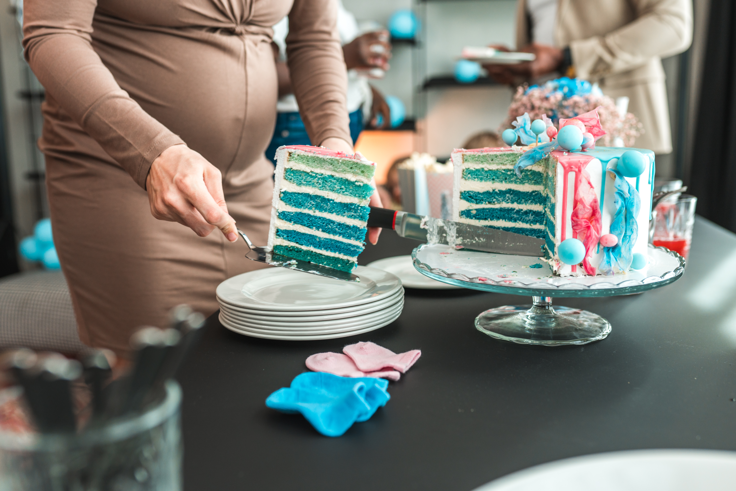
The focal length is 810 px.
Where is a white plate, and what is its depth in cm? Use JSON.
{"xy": [315, 313], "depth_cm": 86.1}
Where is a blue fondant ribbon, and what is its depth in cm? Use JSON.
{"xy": [622, 226], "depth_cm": 91.5}
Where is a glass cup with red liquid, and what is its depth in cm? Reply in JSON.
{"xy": [674, 223], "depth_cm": 121.3}
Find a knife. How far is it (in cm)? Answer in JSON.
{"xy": [455, 232], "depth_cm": 101.2}
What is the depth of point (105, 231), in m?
1.154
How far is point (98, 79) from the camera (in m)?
0.998
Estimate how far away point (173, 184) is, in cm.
93.4
